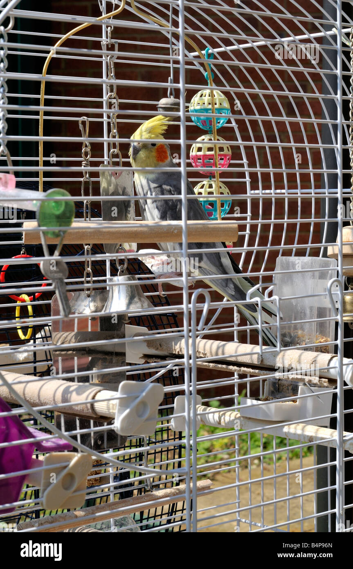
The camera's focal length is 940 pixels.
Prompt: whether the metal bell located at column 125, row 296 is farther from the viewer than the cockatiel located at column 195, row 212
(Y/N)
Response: N.

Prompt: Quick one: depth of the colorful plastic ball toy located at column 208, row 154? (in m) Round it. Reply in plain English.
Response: I'd estimate 1.10 m.

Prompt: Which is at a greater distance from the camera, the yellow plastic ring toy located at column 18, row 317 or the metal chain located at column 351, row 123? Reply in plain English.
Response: Looks like the yellow plastic ring toy.

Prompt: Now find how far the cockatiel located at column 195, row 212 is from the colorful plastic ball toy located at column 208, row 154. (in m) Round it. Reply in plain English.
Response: I get 0.10 m.

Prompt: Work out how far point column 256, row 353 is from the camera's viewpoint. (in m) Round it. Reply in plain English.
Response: Its depth is about 0.88 m.

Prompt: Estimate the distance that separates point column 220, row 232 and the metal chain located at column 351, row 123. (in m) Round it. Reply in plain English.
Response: Roughly 0.21 m in a straight line.

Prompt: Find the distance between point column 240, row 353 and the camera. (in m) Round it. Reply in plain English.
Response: About 0.89 m.

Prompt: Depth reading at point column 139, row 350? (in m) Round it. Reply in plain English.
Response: Somewhere near 0.96 m.

